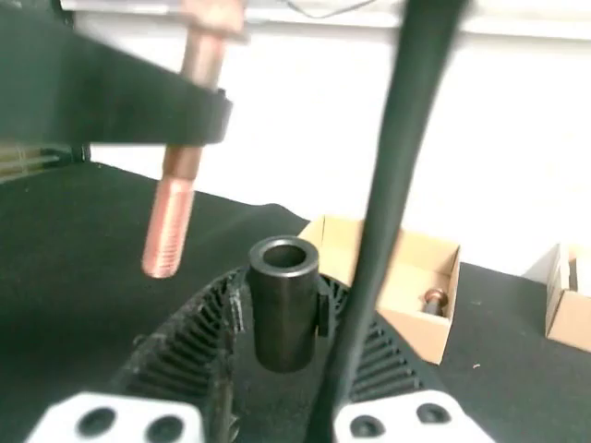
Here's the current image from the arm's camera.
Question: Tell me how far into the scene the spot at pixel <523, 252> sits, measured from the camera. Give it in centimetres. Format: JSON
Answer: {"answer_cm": 45}

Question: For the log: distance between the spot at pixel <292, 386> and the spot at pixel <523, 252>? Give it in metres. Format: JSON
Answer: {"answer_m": 0.30}

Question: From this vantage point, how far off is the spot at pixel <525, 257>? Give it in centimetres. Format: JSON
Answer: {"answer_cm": 45}

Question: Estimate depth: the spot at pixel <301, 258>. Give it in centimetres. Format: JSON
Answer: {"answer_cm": 12}

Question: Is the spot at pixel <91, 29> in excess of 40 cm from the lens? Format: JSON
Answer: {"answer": true}

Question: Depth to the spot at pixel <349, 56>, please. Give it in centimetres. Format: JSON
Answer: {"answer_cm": 46}

